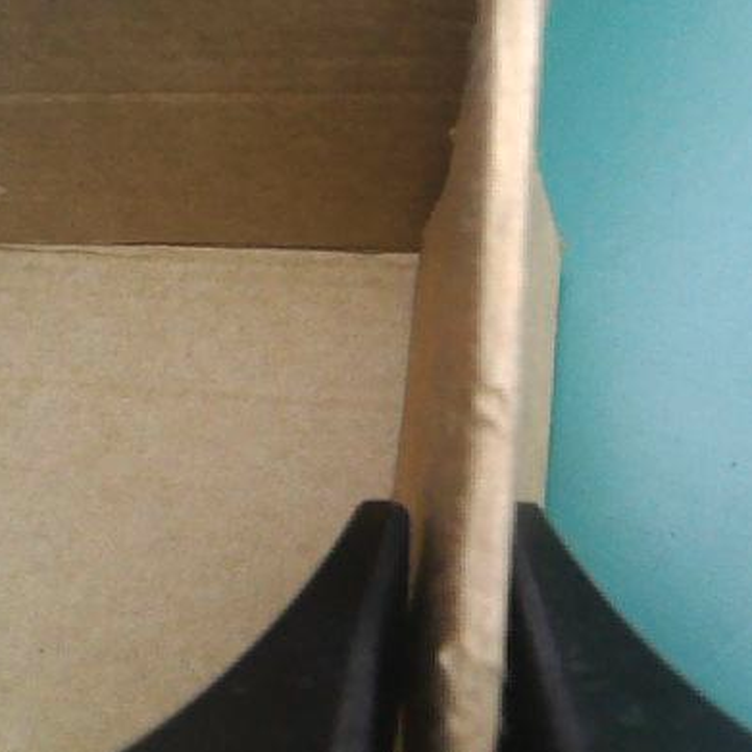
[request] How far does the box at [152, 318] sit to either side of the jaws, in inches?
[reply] 2.4 in left.
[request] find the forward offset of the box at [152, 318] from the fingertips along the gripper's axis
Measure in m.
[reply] 0.085 m.
